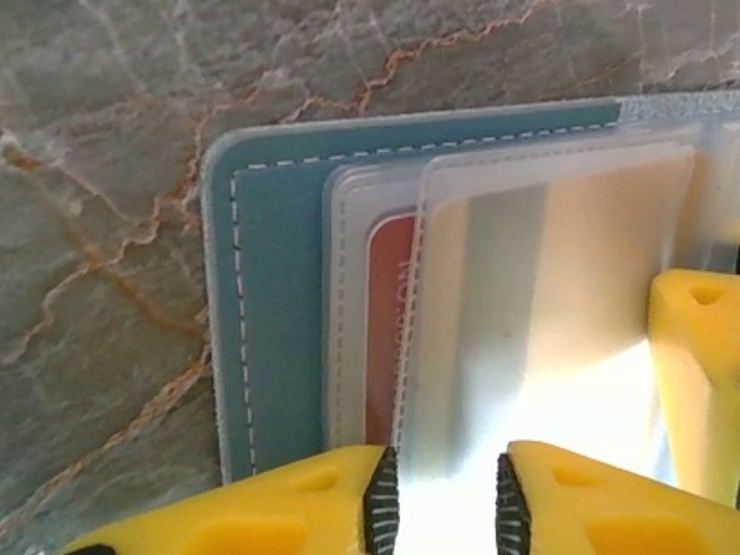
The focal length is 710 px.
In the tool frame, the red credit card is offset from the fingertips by 0.2 in to the left, 1.2 in up and 0.3 in forward.
